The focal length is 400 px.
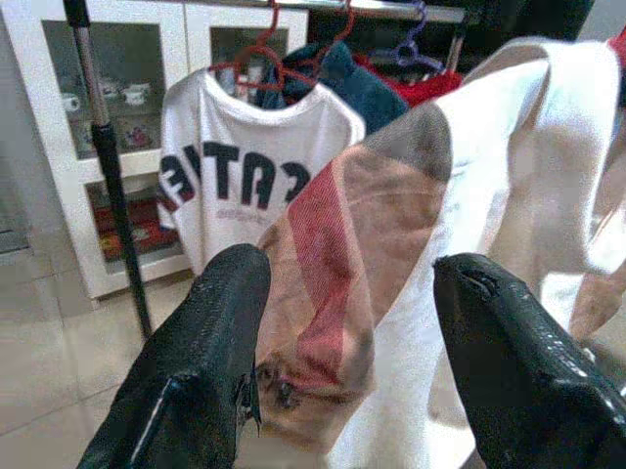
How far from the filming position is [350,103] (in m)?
0.640

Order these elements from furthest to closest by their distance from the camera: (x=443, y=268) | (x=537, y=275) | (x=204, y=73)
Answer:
(x=204, y=73)
(x=537, y=275)
(x=443, y=268)

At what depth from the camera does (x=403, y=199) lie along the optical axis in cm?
15.8

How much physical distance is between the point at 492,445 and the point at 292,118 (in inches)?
23.17

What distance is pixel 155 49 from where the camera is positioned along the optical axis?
918 mm

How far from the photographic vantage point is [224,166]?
68.9cm

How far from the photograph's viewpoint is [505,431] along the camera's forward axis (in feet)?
0.226

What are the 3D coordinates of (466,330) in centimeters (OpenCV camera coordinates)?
(3.1, 2.0, 8.4)

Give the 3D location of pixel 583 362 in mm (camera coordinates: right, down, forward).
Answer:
(41, 20, 61)

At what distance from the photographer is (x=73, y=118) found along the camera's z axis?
90.4 centimetres

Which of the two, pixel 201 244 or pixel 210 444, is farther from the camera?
pixel 201 244

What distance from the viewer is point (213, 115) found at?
2.124ft

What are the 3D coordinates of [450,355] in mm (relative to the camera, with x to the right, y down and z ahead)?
(31, 28, 93)

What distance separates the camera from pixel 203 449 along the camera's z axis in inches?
2.54

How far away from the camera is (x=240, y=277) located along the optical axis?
0.081 metres

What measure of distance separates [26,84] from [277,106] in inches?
21.40

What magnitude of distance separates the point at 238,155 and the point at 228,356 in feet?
2.091

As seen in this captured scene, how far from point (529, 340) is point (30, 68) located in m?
1.031

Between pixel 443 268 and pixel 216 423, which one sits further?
pixel 443 268

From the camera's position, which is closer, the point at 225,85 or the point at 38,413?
the point at 225,85

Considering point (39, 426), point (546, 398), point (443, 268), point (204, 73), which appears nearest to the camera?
point (546, 398)

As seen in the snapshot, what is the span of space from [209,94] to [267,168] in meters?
0.147

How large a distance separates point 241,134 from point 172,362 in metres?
0.628
